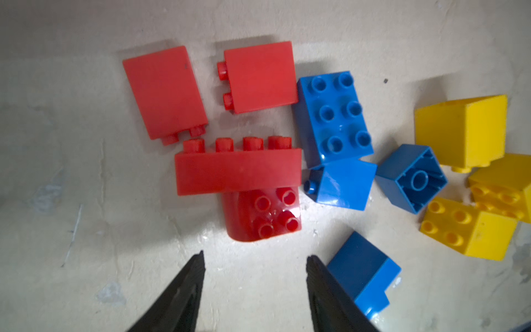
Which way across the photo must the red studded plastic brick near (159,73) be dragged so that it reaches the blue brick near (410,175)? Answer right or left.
right
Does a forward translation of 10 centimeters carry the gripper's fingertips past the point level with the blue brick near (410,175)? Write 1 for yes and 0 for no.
1
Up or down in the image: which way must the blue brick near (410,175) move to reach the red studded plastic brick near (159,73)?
up
